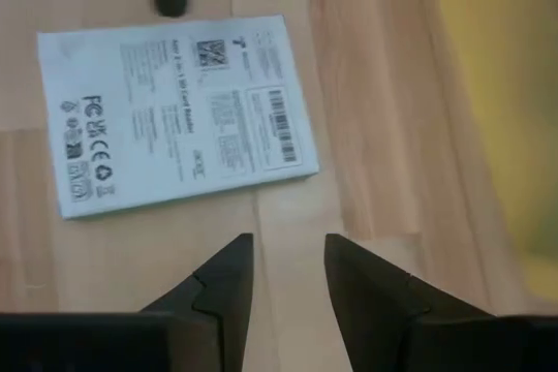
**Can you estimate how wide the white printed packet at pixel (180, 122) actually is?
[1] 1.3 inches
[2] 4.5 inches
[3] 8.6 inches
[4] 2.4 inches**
2

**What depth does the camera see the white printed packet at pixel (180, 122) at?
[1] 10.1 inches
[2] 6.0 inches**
2

